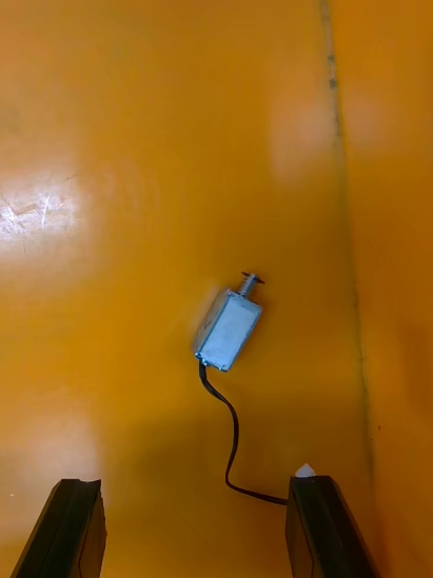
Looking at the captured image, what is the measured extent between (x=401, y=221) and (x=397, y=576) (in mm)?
123

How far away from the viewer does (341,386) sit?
135 millimetres

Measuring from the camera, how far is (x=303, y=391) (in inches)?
5.25

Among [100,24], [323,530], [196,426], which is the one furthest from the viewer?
[196,426]

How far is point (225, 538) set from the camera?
5.48 inches

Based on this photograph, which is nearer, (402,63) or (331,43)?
(402,63)

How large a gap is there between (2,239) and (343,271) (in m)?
0.100

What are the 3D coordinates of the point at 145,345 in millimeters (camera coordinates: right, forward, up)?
(-21, 124, -17)

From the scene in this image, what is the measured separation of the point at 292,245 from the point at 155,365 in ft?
0.180

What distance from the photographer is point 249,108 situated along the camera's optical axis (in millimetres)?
116

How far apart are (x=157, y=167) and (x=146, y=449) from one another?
8.6 centimetres

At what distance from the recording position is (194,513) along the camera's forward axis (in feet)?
0.446

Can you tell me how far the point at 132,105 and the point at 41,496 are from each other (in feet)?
0.398

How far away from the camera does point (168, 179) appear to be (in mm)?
117

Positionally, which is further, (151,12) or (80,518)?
(151,12)

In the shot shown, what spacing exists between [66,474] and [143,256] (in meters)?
0.073

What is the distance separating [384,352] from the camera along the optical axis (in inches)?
4.87

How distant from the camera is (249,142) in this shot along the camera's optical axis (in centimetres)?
11.8

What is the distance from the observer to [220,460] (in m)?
0.134

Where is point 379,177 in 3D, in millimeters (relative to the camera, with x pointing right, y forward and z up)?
(42, 109, 29)

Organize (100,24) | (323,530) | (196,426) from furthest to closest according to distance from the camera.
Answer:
(196,426) > (100,24) > (323,530)

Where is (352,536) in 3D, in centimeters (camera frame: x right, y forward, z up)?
(2.7, 8.0, -4.9)

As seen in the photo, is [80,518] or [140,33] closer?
[80,518]
